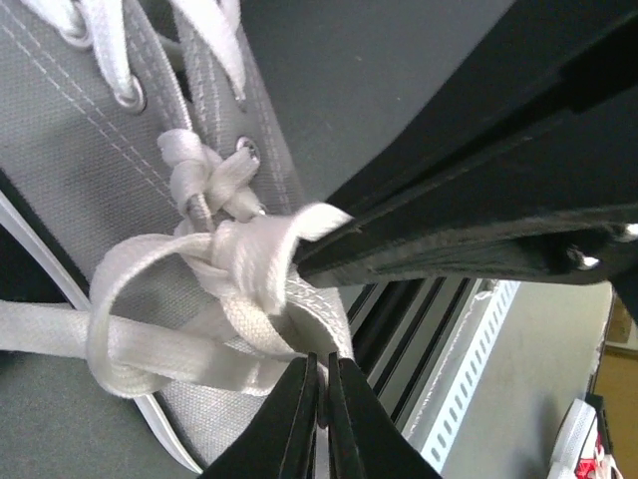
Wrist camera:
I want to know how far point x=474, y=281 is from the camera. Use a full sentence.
The range from the camera to point x=474, y=281 is 317 mm.

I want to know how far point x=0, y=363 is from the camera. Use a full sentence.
The range from the camera to point x=0, y=363 is 110 mm.

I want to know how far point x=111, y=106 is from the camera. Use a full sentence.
The range from the camera to point x=111, y=106 is 95 mm.

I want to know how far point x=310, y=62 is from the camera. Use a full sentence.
The range from the camera to point x=310, y=62 is 188 mm.

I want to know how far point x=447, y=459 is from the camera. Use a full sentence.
The range from the camera to point x=447, y=459 is 297 mm.

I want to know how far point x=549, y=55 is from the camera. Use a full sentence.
The range from the camera to point x=549, y=55 is 64 mm.

